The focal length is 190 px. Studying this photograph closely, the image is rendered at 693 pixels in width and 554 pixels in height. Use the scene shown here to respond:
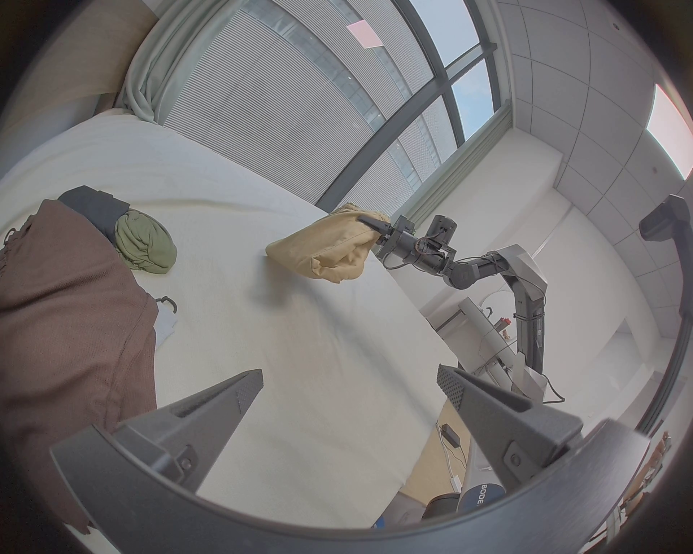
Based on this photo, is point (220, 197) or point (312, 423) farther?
point (220, 197)

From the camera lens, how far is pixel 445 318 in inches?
95.41

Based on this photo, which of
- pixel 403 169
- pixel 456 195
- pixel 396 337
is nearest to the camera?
pixel 396 337

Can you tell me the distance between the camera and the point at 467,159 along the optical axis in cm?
164.9

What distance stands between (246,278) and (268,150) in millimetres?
1119

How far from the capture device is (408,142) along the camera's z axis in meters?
1.424

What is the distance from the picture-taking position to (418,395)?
49.4 centimetres

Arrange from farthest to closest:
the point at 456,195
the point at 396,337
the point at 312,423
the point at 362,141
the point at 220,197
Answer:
the point at 456,195 > the point at 362,141 > the point at 396,337 > the point at 220,197 > the point at 312,423

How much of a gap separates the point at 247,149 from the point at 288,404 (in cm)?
135.1

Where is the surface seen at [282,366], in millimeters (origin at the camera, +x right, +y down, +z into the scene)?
(-109, 150, 288)

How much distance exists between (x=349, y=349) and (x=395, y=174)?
1741 mm

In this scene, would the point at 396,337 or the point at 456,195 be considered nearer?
the point at 396,337

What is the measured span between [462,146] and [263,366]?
8.096 ft

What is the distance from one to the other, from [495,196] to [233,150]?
2.529 m

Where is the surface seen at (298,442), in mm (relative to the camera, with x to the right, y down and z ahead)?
(-67, 232, 205)

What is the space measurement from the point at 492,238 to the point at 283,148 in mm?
2161

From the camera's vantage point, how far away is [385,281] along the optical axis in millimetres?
1191

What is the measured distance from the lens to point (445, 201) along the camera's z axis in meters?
2.013

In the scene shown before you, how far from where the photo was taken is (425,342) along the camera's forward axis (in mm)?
879

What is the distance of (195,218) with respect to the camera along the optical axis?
36.0 cm

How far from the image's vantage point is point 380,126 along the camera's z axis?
1.276 meters

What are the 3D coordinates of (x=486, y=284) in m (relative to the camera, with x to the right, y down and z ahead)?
(1.923, 0.088, 2.217)
